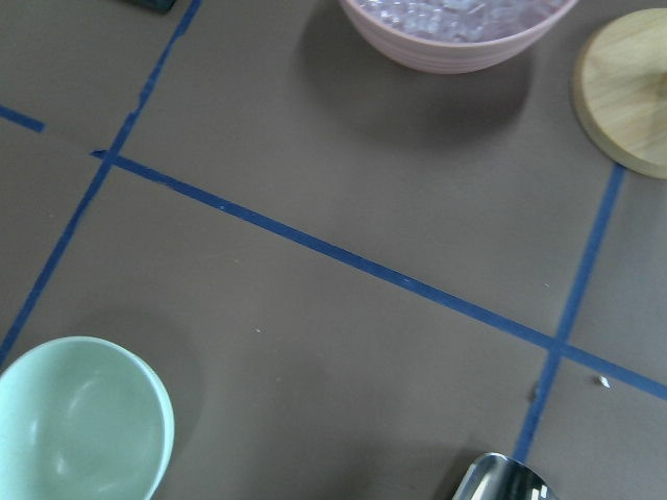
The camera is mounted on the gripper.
The range from the camera to the surface at x=148, y=258 is 40.0 centimeters.
The depth at the surface at x=610, y=463 is 34.7 centimeters.
The camera's distance to the surface at x=202, y=370 comes out to 37.9 centimeters.
The estimated depth of the surface at x=600, y=388 from the camera is 35.8 centimeters.
